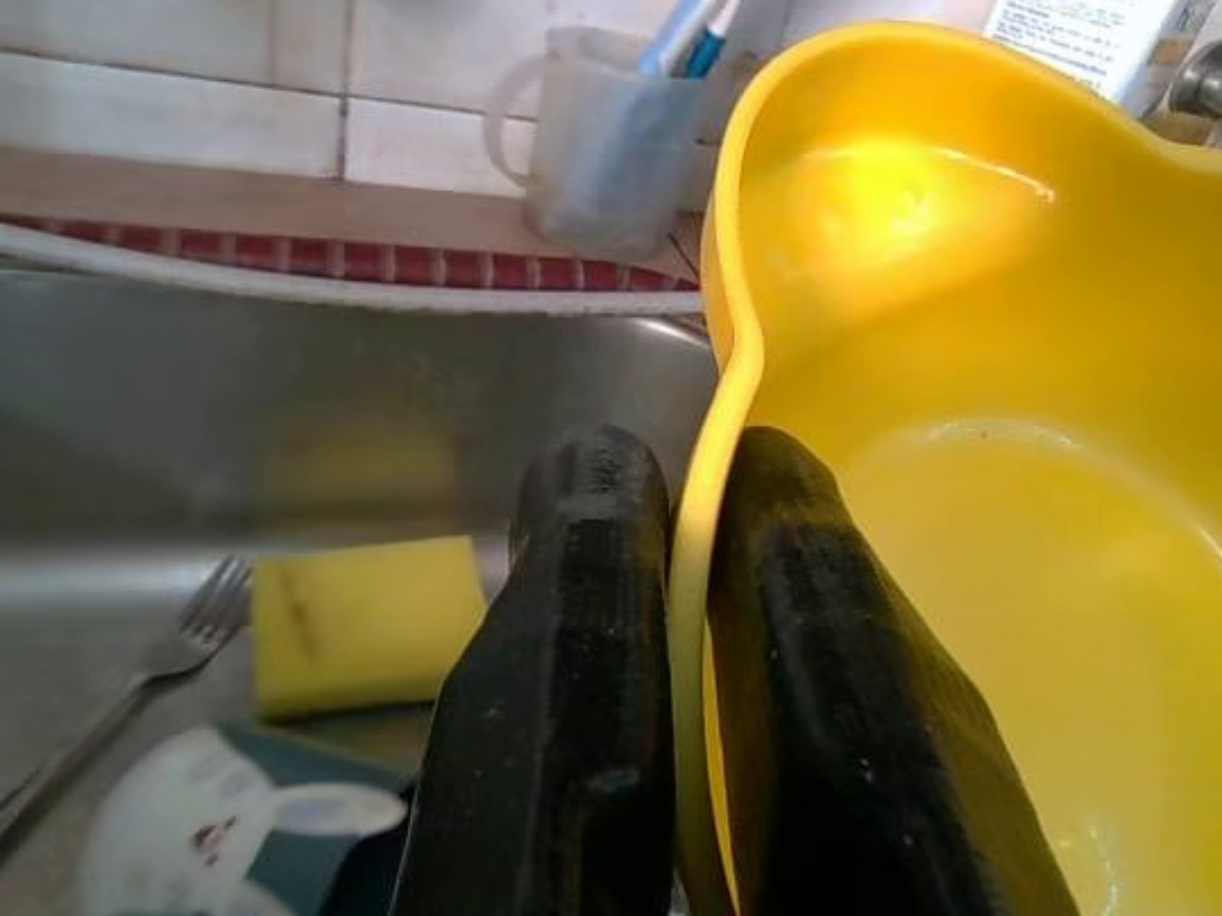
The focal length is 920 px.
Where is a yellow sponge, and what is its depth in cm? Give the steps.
Pixel: (366, 629)
Opposite edges: (360, 550), (376, 705)
Span in the image = √((376 - 360)² + (705 - 550)²) = 156 px
True span ≈ 6.6 cm
Distance from the camera = focal length · true span / span in the image = 920 · 6.6 / 156 = 38.9 cm
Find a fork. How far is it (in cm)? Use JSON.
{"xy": [53, 762], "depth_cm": 32.2}
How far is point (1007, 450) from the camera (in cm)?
14.7
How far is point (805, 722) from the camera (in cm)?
6.1
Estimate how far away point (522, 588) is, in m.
0.071
